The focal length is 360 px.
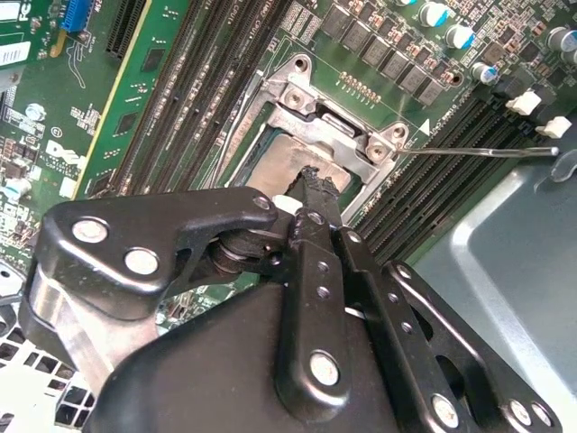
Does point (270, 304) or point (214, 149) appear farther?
point (214, 149)

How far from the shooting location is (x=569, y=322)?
13.2cm

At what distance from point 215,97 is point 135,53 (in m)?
0.042

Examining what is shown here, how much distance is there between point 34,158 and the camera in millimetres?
176

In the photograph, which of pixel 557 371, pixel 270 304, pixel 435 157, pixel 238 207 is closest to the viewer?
pixel 270 304

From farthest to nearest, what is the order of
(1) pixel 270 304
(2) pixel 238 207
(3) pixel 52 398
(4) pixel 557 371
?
1. (3) pixel 52 398
2. (4) pixel 557 371
3. (2) pixel 238 207
4. (1) pixel 270 304

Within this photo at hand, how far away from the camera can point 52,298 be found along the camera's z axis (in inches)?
2.64

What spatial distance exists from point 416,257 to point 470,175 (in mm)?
56

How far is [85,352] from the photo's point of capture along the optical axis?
63 millimetres

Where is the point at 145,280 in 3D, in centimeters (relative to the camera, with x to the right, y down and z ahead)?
(-2.6, 1.2, 6.6)

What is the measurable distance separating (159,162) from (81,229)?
11.3cm

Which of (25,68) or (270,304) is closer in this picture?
(270,304)

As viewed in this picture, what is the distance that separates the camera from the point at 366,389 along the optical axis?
0.071 metres

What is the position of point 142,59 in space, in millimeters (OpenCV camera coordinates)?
(-53, -57, 130)

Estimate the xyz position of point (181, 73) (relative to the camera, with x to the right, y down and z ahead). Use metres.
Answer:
(-0.045, -0.061, 0.153)

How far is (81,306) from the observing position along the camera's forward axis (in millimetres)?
66

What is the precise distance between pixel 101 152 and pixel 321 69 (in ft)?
0.324

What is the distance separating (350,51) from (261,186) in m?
0.072

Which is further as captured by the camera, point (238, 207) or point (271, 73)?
point (271, 73)

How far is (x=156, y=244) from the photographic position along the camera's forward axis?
0.074 meters

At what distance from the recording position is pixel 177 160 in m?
0.174

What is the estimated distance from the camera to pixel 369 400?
6.9 centimetres

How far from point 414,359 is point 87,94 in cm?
16.8
